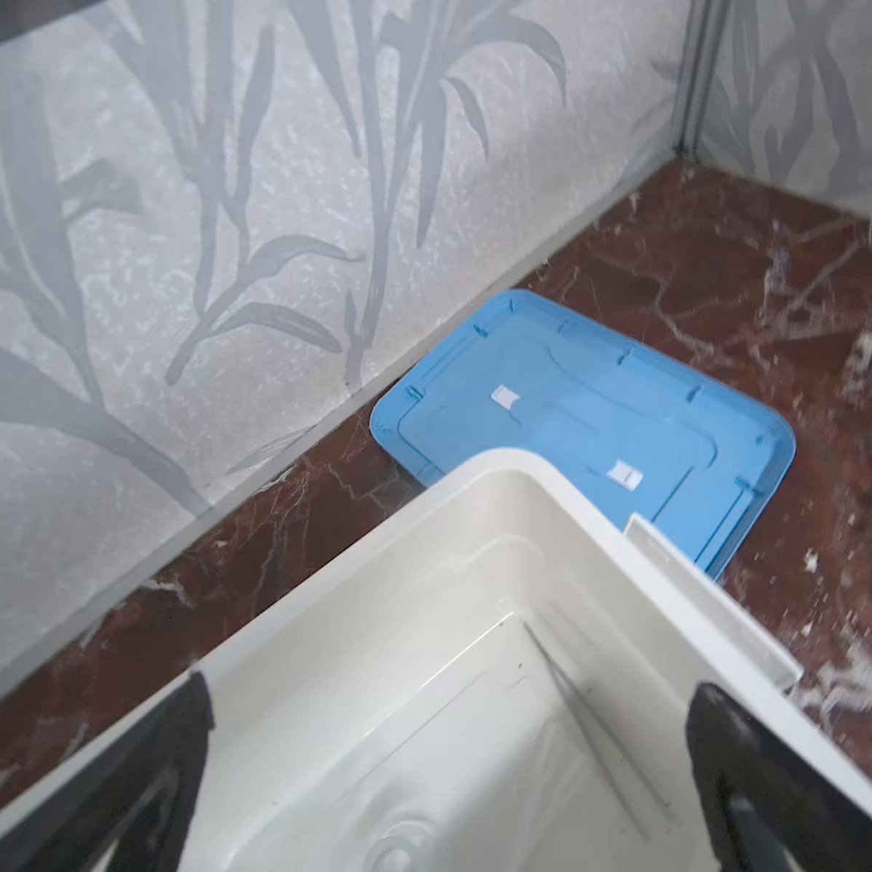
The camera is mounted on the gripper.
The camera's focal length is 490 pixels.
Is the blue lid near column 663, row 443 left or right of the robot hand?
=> right
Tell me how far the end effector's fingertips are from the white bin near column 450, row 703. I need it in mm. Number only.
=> 301
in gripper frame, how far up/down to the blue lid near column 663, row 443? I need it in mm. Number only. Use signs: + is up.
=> -119
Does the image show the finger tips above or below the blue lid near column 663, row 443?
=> below
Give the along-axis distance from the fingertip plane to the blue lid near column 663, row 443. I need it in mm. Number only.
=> 331
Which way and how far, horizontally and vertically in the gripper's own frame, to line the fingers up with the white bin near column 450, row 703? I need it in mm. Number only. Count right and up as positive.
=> 7, -241
